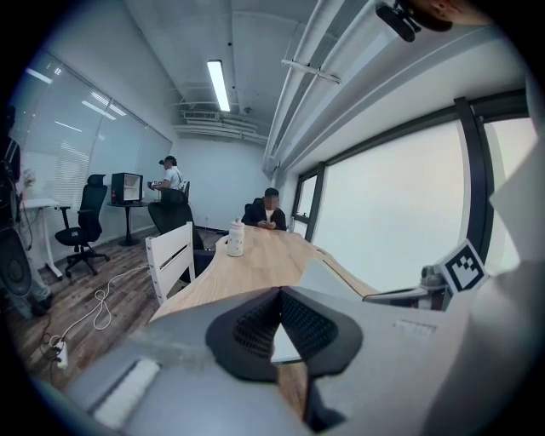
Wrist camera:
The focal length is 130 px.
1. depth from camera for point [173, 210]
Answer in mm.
939 mm.
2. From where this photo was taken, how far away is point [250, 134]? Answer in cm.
Estimated at 284.5 cm.
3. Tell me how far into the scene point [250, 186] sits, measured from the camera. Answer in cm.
Close to 348.7 cm.
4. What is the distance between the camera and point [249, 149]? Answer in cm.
Around 335.7 cm.
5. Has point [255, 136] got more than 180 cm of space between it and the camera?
Yep.
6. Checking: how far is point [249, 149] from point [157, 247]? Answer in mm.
~3722 mm
